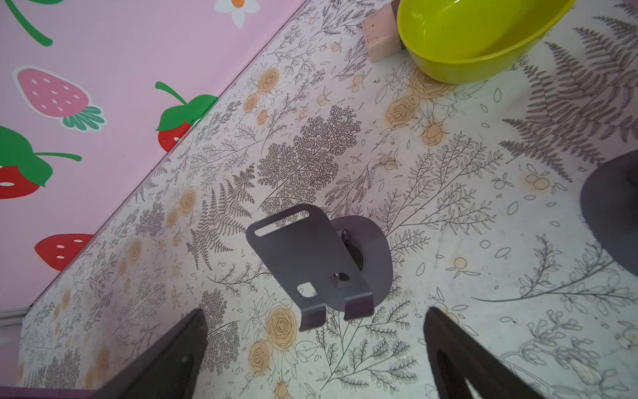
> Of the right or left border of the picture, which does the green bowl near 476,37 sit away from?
left
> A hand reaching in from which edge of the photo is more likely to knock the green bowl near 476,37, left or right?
right
